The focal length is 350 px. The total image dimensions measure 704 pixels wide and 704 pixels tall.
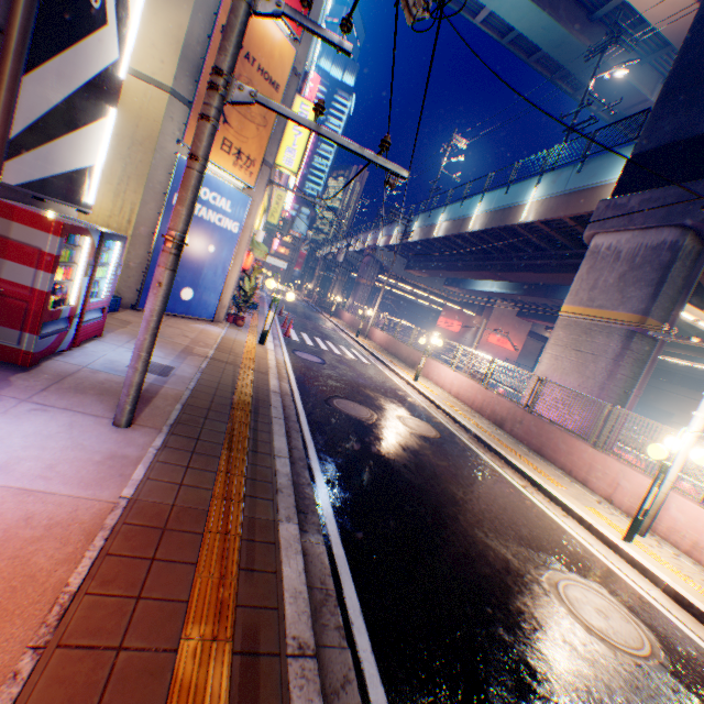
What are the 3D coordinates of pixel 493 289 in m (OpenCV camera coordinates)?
(13.46, -5.92, 33.53)

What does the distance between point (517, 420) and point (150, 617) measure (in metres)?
11.8

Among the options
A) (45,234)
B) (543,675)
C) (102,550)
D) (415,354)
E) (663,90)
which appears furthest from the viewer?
(415,354)

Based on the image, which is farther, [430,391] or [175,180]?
[430,391]

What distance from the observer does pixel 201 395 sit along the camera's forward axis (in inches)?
241

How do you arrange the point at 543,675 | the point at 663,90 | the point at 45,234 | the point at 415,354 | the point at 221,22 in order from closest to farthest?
1. the point at 543,675
2. the point at 45,234
3. the point at 221,22
4. the point at 663,90
5. the point at 415,354

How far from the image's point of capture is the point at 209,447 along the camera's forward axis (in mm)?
4633

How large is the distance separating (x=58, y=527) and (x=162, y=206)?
9271 millimetres

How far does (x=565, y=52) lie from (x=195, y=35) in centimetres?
2680

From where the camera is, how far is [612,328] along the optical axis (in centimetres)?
1156

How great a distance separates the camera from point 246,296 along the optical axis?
534 inches

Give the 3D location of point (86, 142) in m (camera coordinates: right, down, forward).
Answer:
(-4.32, -3.41, 5.73)

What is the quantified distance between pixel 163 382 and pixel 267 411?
1.85 m

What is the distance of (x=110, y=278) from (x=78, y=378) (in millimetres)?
2439

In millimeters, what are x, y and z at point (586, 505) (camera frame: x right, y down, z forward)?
(5280, 3450, 7914)

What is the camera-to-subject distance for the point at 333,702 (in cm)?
245

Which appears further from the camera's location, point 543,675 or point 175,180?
point 175,180

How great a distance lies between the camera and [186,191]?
3.92 metres

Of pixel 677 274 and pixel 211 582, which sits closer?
pixel 211 582

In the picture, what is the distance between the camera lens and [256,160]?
11.3 meters

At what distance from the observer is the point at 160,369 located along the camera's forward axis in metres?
6.59

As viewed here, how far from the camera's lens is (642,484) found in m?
8.05

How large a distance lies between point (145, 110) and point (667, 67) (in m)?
33.5
